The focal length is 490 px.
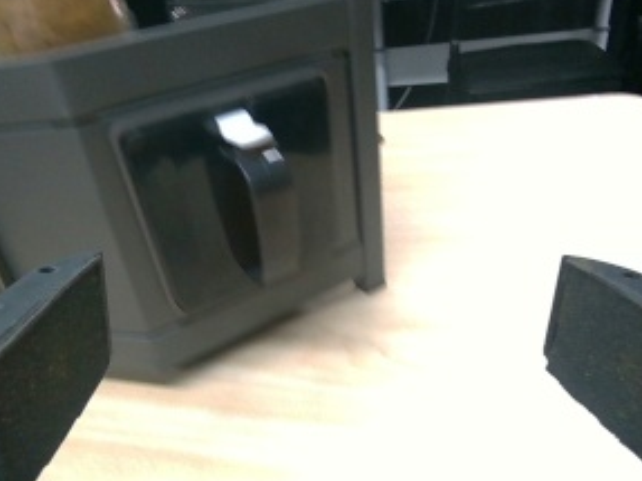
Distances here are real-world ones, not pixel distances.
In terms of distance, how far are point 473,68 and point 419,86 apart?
66.9 centimetres

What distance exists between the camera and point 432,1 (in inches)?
76.24

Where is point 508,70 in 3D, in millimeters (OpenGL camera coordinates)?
(525, 479, -1410)

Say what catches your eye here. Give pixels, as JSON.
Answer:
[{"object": "similar lever", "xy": [267, 200]}]

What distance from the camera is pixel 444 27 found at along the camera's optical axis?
198.2 cm

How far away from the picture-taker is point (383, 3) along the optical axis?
1952mm

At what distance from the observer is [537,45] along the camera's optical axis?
1.634 metres

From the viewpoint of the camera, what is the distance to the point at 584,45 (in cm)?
155.9

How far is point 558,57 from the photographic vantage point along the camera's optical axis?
148.0 centimetres

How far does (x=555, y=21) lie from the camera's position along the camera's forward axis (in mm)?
1868

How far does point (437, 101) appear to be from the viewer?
214.9 cm

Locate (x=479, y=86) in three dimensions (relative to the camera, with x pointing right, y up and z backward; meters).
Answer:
(0.428, 0.420, -1.358)
